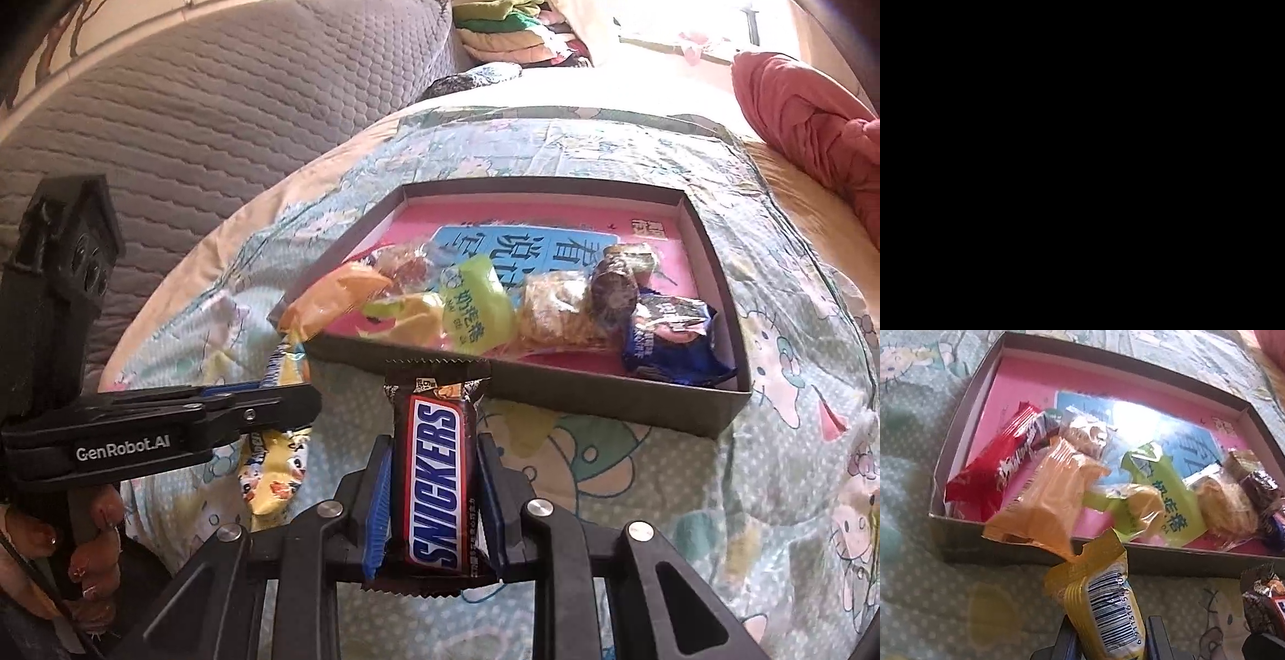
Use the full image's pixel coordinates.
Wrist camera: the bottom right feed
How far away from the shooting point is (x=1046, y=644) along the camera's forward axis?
0.450ft

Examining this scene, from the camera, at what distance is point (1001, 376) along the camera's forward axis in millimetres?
263

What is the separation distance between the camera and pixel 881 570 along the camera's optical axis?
0.407 ft

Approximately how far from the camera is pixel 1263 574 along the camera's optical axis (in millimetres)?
135

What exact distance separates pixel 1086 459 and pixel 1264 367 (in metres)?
0.694

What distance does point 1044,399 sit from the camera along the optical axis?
0.259 m

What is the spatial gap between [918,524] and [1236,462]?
0.250 m

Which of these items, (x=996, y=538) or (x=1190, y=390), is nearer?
(x=996, y=538)

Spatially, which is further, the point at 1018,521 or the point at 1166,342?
the point at 1166,342

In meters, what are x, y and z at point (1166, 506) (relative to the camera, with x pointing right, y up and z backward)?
(0.057, -0.007, -0.205)

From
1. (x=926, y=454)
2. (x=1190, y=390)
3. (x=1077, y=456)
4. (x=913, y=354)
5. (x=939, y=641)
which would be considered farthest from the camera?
(x=1190, y=390)

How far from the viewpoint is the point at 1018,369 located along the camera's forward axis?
0.906 feet

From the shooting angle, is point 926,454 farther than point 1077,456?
Yes

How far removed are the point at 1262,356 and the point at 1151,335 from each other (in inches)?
18.59

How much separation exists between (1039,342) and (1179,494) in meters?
0.203

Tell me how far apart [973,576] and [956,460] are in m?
0.074

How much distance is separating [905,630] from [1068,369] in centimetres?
26.9

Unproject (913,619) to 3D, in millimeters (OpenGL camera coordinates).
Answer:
(-81, -54, -121)

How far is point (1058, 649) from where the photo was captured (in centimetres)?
9.2

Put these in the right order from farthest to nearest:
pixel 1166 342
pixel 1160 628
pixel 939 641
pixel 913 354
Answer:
pixel 1166 342, pixel 913 354, pixel 939 641, pixel 1160 628

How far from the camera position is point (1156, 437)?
26.9cm

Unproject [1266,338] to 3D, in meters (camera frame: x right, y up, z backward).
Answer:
(0.490, 0.465, -0.678)

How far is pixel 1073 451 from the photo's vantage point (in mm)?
157
